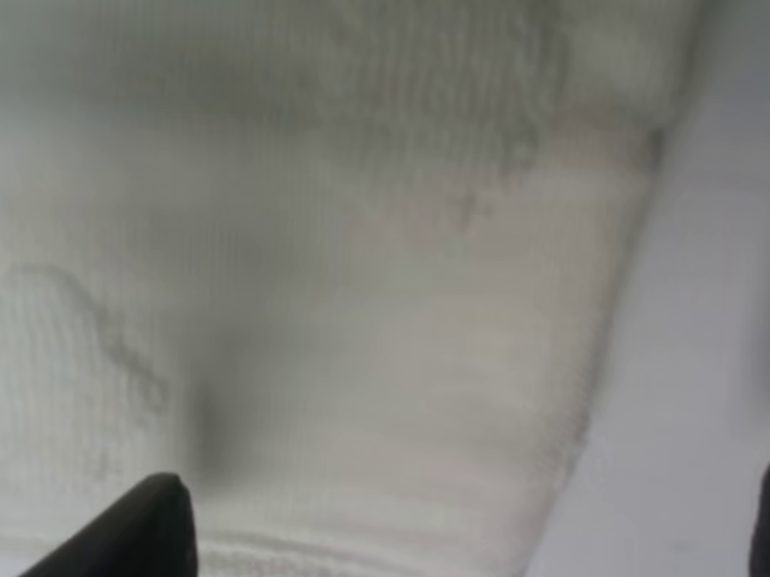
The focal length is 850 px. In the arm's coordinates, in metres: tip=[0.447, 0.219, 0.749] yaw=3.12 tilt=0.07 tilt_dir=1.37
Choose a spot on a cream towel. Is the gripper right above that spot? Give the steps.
Cream towel: at (335, 301)
Going straight down, the gripper lands at: (462, 458)
Error right in the picture ≈ -0.018 m
Error up in the picture ≈ 0.029 m
Picture right, in the arm's axes = (cos(yaw), sin(yaw)) = (cos(3.12), sin(3.12)) = (-1.000, 0.022)
Picture up, in the arm's axes = (-sin(yaw), cos(yaw)) = (-0.022, -1.000)
Move = error right × picture right + error up × picture up = -0.018 × (-1.000, 0.022) + 0.029 × (-0.022, -1.000) = (0.017, -0.029) m
Goal = tip + move = (0.447, 0.219) + (0.017, -0.029) = (0.464, 0.190) m
Length of the move = √(0.017² + (-0.029)²) = 0.034 m
Lined up (within 0.02 m)? 0.034 ≥ 0.02, so no
